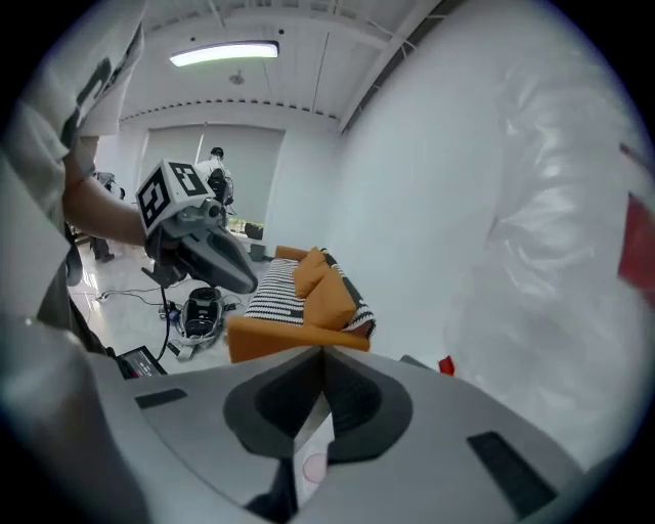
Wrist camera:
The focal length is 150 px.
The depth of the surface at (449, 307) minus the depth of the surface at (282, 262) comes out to -1.5 m.
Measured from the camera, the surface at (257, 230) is 2.6 m away.
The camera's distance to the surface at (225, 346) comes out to 1.0 m.
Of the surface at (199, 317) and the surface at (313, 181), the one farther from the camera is the surface at (313, 181).
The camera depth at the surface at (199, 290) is 1.3 m.
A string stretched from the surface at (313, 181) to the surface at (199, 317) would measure 2.5 m.
